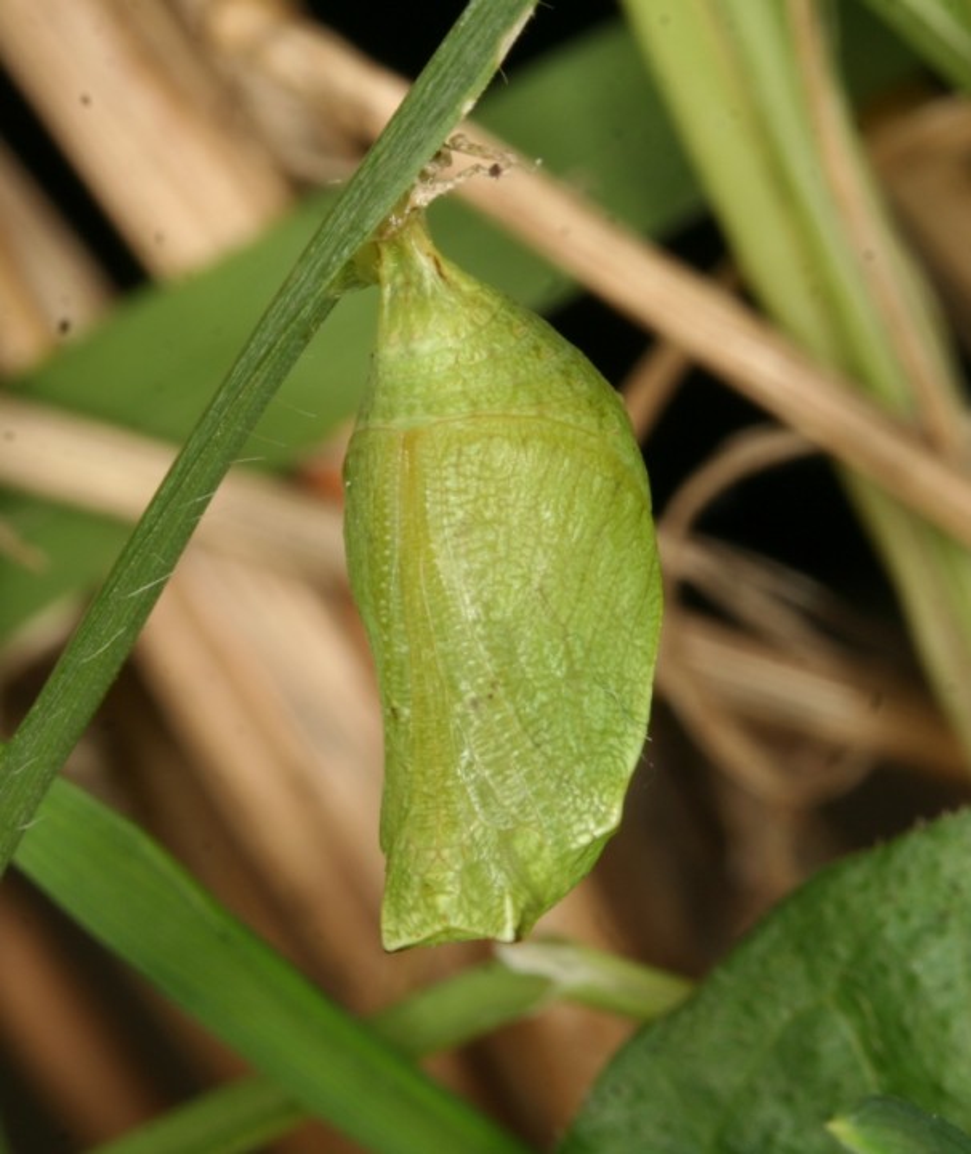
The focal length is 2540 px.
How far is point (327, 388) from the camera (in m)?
0.076
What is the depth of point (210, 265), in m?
0.076
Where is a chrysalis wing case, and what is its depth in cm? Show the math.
Pixel: (492, 598)
Edges: (415, 213), (511, 938)
Span in pixels = sqrt((511 - 415)^2 + (938 - 213)^2) = 731 px
Physical span ≈ 1.6 cm
Depth = focal length * physical span / span in pixels = 2540 * 1.6 / 731 = 5.6 cm
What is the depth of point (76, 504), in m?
0.076
